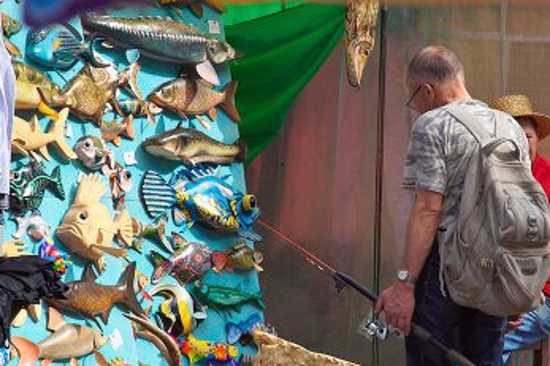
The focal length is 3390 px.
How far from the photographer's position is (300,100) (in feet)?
68.5

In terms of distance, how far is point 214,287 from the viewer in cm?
1920

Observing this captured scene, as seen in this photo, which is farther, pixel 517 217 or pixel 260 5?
pixel 260 5

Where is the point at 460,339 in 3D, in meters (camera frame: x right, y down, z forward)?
(0.72, 0.61, 13.18)

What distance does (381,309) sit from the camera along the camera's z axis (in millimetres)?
13250

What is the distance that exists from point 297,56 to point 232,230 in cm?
146

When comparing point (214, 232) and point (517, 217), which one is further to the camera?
point (214, 232)

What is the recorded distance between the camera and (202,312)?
750 inches

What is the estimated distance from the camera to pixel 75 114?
59.4ft

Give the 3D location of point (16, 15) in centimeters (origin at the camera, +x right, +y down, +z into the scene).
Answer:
(-134, -87, 1757)

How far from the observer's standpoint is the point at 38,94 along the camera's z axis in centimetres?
1761

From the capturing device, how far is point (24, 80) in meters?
17.5

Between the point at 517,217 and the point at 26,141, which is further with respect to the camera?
the point at 26,141

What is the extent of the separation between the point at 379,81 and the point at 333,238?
101 cm

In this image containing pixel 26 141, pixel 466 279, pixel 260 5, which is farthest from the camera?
pixel 260 5

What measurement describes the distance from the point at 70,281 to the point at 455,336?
17.0 feet

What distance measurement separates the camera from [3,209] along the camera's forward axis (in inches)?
578

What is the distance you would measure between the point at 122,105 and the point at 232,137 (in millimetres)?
1193

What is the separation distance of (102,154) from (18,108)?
98 centimetres

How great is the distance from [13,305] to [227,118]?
648 cm

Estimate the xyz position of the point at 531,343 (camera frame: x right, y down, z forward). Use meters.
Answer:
(1.48, 0.92, 19.45)

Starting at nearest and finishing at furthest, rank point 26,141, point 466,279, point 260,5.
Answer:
1. point 466,279
2. point 26,141
3. point 260,5

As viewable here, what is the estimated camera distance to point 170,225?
19.0 m
